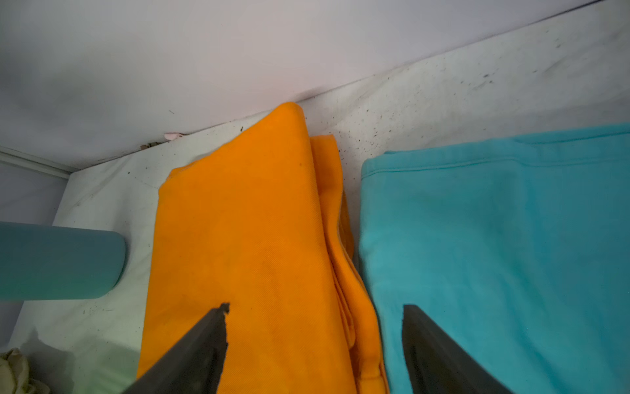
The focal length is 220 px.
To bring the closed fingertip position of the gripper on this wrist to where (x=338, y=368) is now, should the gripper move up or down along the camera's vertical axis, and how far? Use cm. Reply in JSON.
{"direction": "down", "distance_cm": 6.0}

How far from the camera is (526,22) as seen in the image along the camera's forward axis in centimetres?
19.2

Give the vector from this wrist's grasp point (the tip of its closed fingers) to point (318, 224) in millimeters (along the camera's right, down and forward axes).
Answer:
(5, -28, 86)

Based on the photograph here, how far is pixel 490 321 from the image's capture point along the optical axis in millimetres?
133

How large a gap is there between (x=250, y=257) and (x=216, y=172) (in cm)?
11.2

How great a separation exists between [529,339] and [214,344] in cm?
16.7

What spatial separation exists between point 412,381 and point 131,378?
37.3 cm

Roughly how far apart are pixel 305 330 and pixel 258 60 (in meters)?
0.25

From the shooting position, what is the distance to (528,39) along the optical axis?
185 millimetres

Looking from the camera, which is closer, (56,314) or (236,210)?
(236,210)

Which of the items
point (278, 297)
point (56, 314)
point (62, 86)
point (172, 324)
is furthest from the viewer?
point (56, 314)

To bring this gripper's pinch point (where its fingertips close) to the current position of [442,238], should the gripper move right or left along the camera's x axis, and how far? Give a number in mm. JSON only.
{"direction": "right", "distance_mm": 90}

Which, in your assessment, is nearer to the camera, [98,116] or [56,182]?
[98,116]

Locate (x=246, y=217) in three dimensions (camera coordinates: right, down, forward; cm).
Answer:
(-6.6, 2.2, 22.7)

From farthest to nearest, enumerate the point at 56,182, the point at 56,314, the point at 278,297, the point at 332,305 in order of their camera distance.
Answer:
the point at 56,182
the point at 56,314
the point at 278,297
the point at 332,305

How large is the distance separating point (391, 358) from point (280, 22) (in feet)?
0.89

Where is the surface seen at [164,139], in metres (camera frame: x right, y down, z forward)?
(-0.272, -0.096, 0.410)

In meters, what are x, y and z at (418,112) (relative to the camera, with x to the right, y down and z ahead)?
(0.103, -0.074, 0.212)

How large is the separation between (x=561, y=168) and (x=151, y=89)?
0.41 m

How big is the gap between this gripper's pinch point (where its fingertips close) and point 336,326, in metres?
0.07

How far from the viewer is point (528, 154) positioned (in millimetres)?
137

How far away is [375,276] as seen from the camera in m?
0.17

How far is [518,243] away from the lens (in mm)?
132

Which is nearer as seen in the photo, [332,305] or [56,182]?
[332,305]

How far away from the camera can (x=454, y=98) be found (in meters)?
0.20

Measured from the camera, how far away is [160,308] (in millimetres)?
263

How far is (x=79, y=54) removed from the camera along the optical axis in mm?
249
